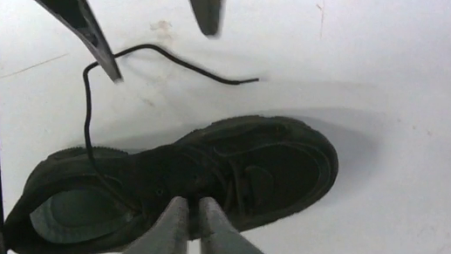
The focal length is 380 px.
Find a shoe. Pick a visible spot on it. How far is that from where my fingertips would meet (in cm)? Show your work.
Where the fingertips would meet: at (192, 204), depth ≈ 14.9 cm
Shoe: at (256, 162), depth ≈ 29.4 cm
Ahead = object depth - fingertip depth = 29.4 - 14.9 = 14.5 cm
Right of the fingertips ≈ 5.0 cm
Down from the fingertips ≈ -1.5 cm
Straight-line distance = √(ahead² + right² + down²) = √(14.5² + 5.0² + (-1.5)²) = 15.4 cm
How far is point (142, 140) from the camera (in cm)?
36.7
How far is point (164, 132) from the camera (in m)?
0.364
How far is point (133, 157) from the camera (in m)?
0.299
